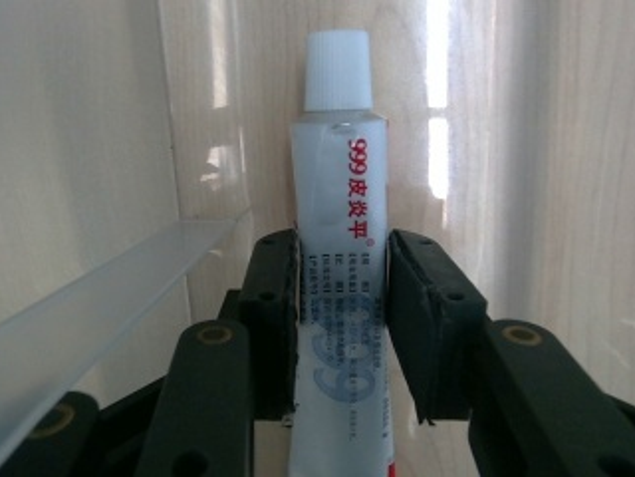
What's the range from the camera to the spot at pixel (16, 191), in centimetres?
about 11.6 centimetres
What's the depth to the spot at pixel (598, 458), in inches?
about 1.9 inches
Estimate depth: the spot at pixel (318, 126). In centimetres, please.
about 8.1 centimetres
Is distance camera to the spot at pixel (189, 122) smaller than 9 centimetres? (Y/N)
N
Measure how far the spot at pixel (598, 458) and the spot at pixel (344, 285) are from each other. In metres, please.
about 0.051 metres
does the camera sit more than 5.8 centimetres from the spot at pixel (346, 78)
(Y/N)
Y
